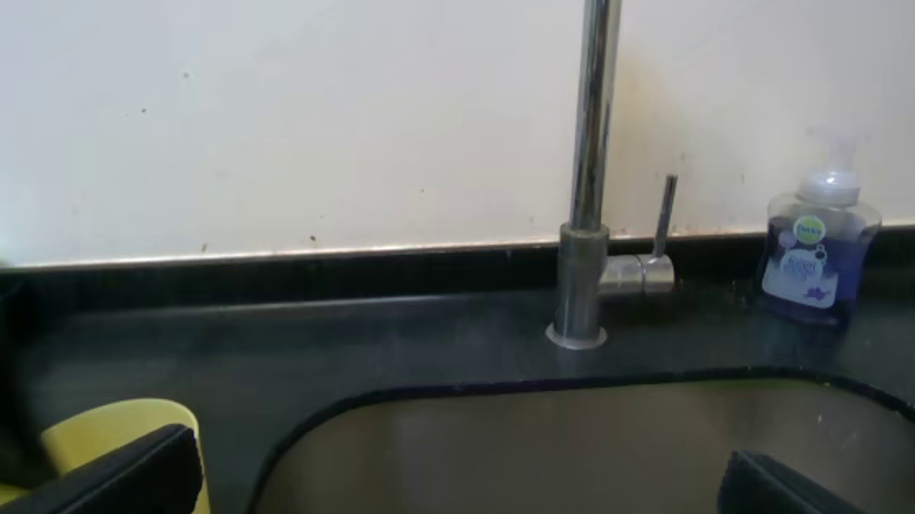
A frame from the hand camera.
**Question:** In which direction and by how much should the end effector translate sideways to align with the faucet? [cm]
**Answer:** right: 9.6cm

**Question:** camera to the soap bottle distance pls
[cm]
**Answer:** ~42.3cm

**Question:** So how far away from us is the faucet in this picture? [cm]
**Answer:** ~40.0cm

